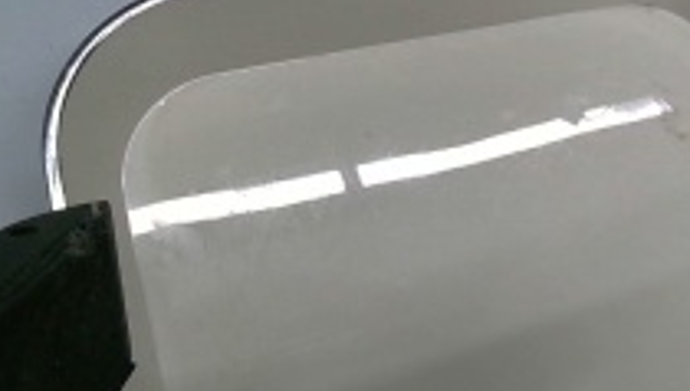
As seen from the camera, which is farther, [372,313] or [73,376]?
[372,313]

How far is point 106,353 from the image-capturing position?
0.087 meters

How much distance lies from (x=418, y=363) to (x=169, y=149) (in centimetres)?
6.0

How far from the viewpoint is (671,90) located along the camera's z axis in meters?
0.152

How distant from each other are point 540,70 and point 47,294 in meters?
0.110

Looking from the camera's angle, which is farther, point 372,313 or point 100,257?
point 372,313

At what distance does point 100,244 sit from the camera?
86 mm

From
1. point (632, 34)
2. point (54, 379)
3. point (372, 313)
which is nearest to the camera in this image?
point (54, 379)

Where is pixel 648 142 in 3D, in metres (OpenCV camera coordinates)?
(0.065, -0.011, 0.146)

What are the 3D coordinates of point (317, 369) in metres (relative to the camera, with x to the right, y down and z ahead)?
(-0.004, 0.030, 0.124)

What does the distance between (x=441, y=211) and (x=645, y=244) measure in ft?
0.138

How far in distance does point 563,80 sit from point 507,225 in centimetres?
3.7

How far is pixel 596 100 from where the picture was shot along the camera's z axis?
149mm

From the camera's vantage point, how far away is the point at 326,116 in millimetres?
142

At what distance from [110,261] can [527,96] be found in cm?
9.3

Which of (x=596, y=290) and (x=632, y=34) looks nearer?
(x=596, y=290)

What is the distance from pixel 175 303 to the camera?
0.414 feet

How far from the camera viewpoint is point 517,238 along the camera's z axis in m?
0.136

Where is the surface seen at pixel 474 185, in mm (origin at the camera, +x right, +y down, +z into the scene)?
(26, -2, 139)

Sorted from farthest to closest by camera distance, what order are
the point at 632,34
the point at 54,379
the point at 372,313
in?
the point at 632,34
the point at 372,313
the point at 54,379

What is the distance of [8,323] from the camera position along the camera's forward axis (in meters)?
0.070

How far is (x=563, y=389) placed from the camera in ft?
0.411

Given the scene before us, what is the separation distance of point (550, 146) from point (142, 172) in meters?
0.079
